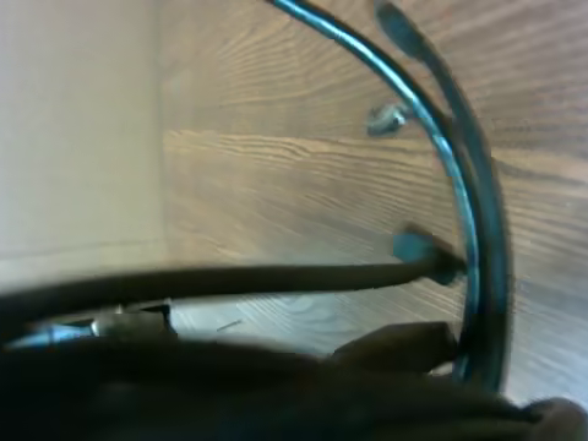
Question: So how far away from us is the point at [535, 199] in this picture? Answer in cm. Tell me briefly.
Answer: 21.8 centimetres or so.

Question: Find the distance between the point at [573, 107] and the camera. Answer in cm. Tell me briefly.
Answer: Around 19.8 centimetres.

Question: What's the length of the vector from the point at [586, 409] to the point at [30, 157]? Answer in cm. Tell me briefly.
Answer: I'd say 81.9 centimetres.

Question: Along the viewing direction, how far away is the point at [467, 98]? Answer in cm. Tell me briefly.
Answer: The camera is 24.6 centimetres from the point at [467, 98].

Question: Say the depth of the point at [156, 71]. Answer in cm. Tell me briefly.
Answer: About 78.8 centimetres.

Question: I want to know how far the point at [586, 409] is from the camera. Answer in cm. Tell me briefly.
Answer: The depth is 20.7 centimetres.

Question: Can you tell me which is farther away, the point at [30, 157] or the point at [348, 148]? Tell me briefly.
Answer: The point at [30, 157] is the farther one.

